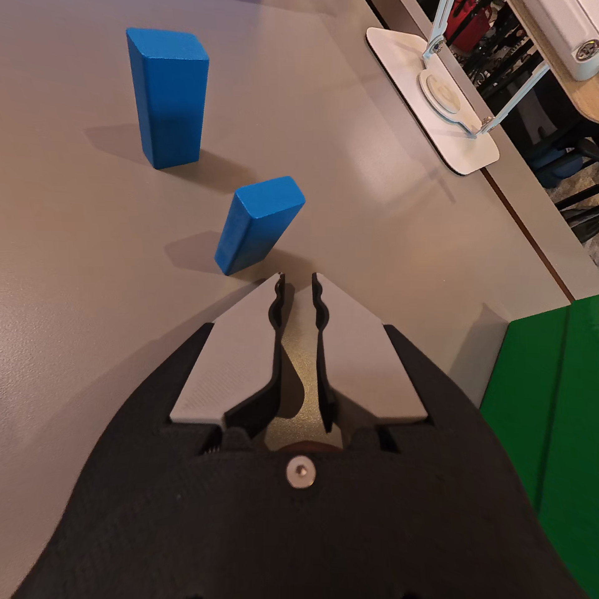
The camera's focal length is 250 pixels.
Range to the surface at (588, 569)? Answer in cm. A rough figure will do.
10 centimeters

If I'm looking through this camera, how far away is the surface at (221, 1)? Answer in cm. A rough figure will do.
22 centimeters

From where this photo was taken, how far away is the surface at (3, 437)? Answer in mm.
95 millimeters

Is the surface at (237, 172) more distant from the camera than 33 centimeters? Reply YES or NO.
NO

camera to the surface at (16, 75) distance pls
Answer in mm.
133 millimeters

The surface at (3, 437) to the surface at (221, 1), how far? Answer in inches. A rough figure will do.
13 inches

